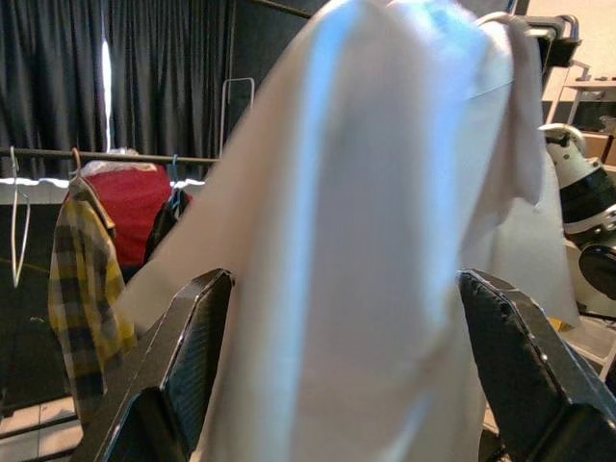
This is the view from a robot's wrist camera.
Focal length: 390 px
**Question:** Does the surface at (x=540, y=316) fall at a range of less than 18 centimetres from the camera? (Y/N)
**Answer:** Y

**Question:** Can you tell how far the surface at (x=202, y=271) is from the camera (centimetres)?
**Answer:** Its depth is about 10.9 centimetres.

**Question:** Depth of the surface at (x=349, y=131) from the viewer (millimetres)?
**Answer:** 95 millimetres.

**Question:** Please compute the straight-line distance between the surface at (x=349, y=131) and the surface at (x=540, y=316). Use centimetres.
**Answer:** Roughly 5.8 centimetres in a straight line.

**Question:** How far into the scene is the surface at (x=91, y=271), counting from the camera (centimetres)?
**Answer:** 82.7 centimetres, roughly.

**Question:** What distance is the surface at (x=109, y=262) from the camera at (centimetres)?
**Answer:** That's 81.1 centimetres.

